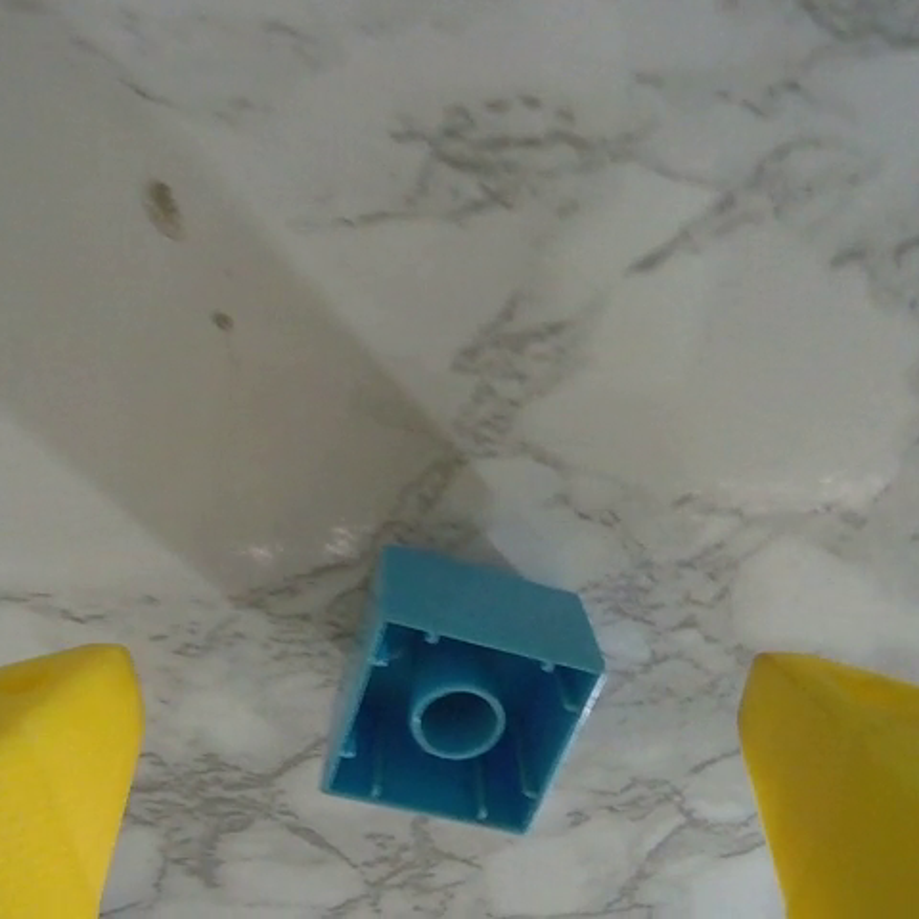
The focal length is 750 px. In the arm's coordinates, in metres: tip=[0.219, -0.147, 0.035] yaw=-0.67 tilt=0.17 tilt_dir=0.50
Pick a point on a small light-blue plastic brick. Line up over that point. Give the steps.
Small light-blue plastic brick: pixel (485, 617)
Going straight down, the gripper lands at: (438, 660)
Gap right in the image ≈ 0.007 m
Gap up in the image ≈ 0.006 m
Image right, in the arm's axes = (cos(yaw), sin(yaw)) = (cos(-0.67), sin(-0.67)) = (0.784, -0.621)
Image up, in the arm's axes = (-sin(yaw), cos(yaw)) = (0.621, 0.784)
Move = gap right × image right + gap up × image up = 0.007 × (0.784, -0.621) + 0.006 × (0.621, 0.784) = (0.009, 0.000) m
Target = tip + move = (0.219, -0.147) + (0.009, 0.000) = (0.228, -0.147) m
Length of the move = √(0.009² + 0.000²) = 0.009 m
Lined up before the move (within 0.02 m)? 0.009 < 0.02, so yes
